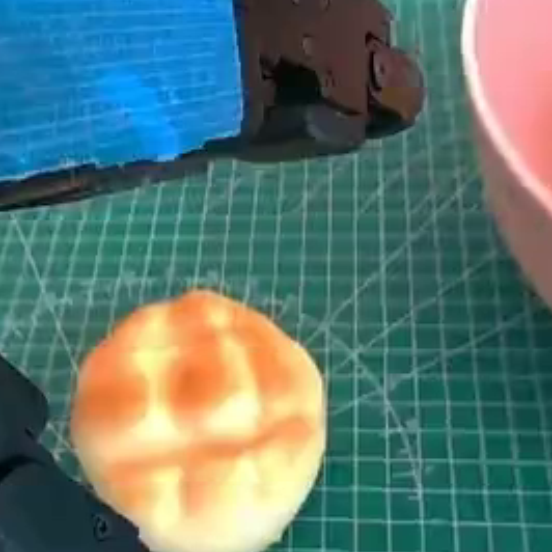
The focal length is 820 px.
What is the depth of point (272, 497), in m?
0.21
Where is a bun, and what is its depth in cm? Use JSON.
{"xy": [202, 424], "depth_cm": 21.6}
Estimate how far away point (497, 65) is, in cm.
23.0
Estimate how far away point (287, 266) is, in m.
0.30
